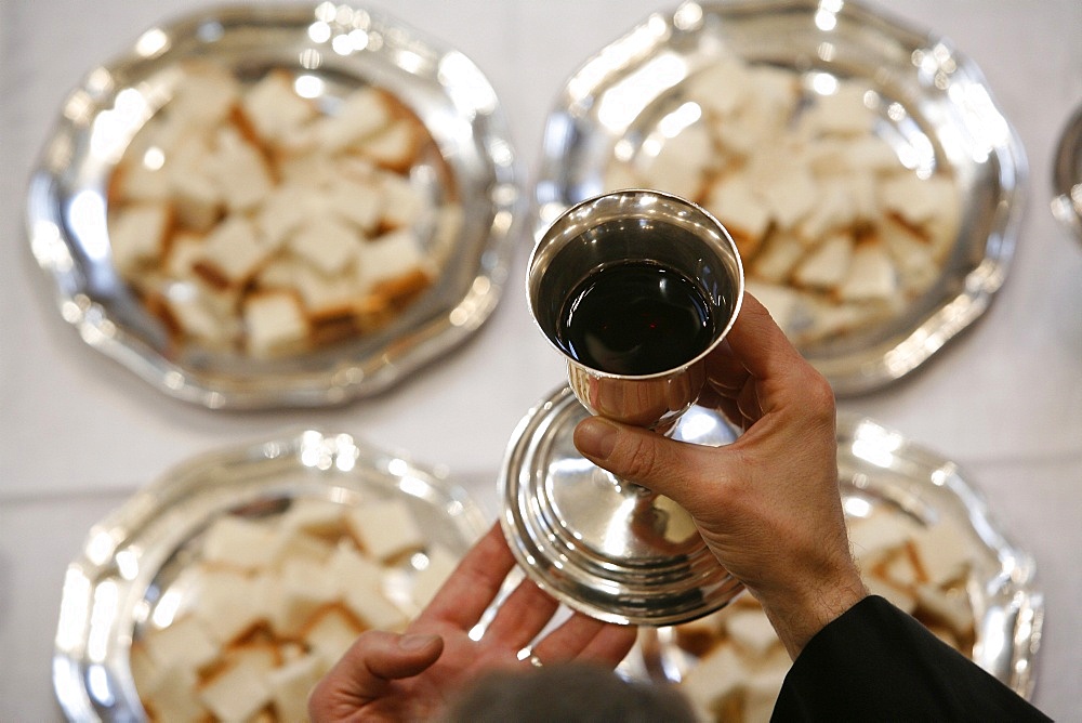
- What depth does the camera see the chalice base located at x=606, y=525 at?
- Looks like 65.0 cm.
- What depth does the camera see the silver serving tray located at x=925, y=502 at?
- Looks like 75.8 cm.
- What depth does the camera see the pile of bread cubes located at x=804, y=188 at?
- Looks like 78.2 cm.
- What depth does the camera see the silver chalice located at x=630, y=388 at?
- Looks like 56.2 cm.
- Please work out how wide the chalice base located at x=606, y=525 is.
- Something like 11.5 cm.
